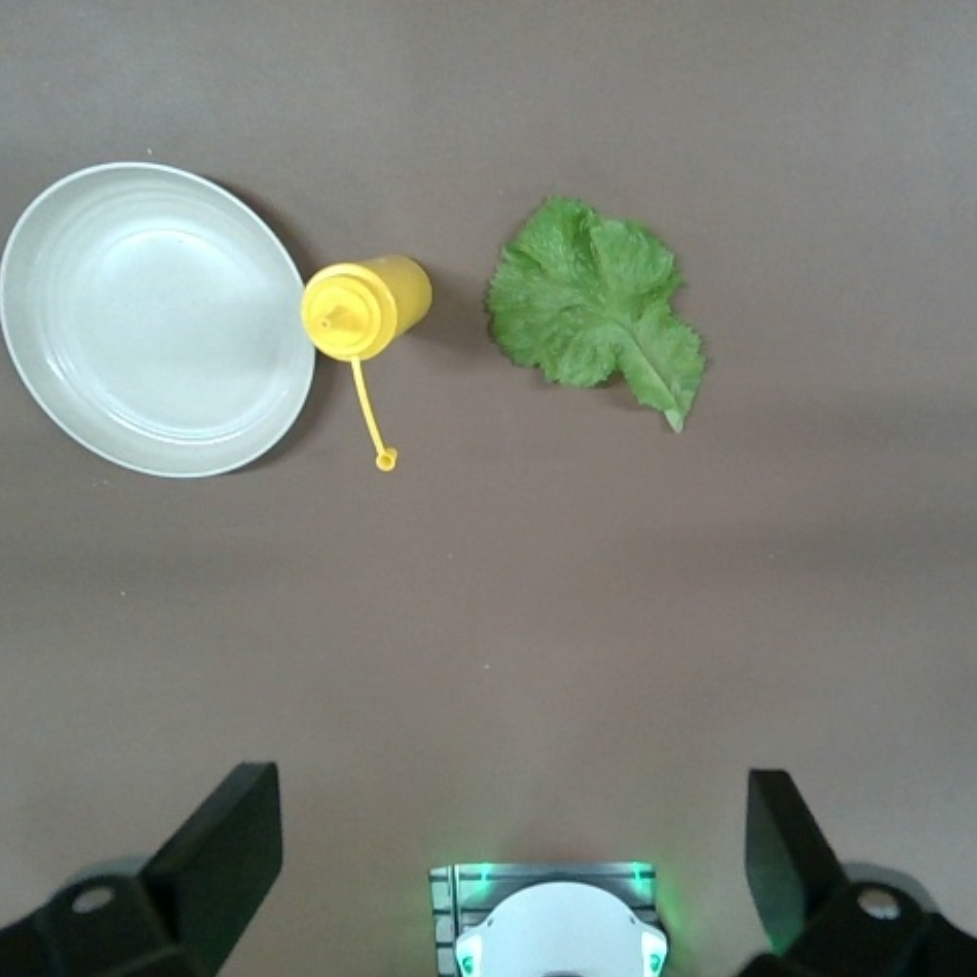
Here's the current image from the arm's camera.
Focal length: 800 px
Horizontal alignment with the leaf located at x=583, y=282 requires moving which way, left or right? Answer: right
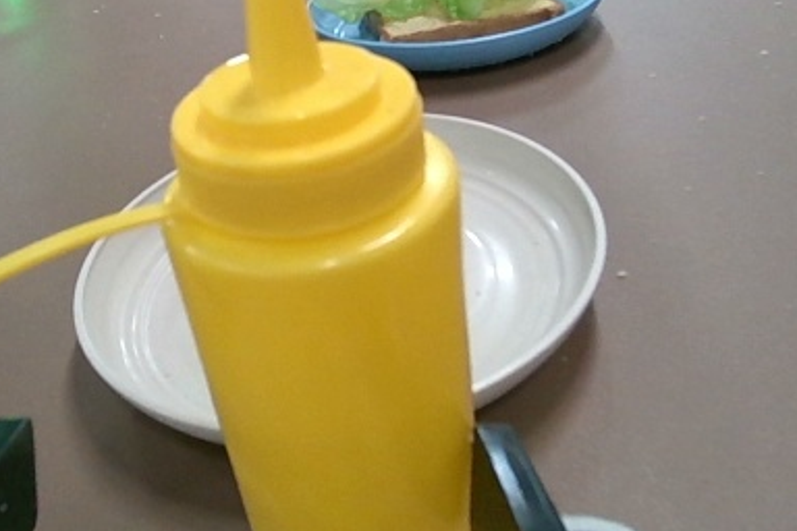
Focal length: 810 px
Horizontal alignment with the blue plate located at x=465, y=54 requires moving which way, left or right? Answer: right
